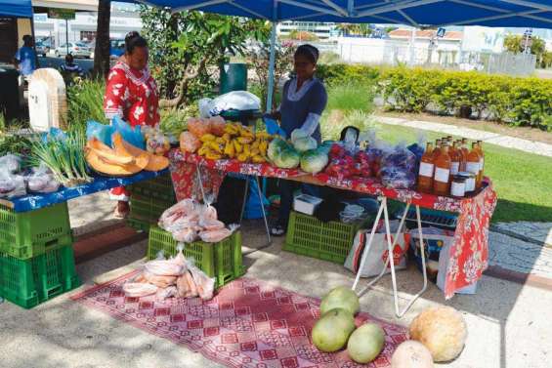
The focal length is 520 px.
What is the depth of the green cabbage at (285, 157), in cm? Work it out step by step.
Opposite edges: (274, 158), (300, 158)
Real size ≈ 19.1 cm
Size in the image = 300 - 274 = 26 px
Depth = focal length · real size / size in the image = 520 · 19.1 / 26 = 382.0 cm
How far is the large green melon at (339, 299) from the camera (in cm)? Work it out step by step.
Opposite edges: (320, 302), (359, 302)
Real size ≈ 27.3 cm
Size in the image = 359 - 320 = 39 px
Depth = focal length · real size / size in the image = 520 · 27.3 / 39 = 364.0 cm
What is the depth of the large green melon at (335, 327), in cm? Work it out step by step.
Opposite edges: (333, 308), (333, 352)
Real size ≈ 27.7 cm
Size in the image = 352 - 308 = 44 px
Depth = focal length · real size / size in the image = 520 · 27.7 / 44 = 327.4 cm
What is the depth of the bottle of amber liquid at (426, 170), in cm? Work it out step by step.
Opposite edges: (429, 142), (423, 192)
Real size ≈ 34.2 cm
Size in the image = √((429 - 423)² + (192 - 142)²) = 50 px
Depth = focal length · real size / size in the image = 520 · 34.2 / 50 = 355.7 cm
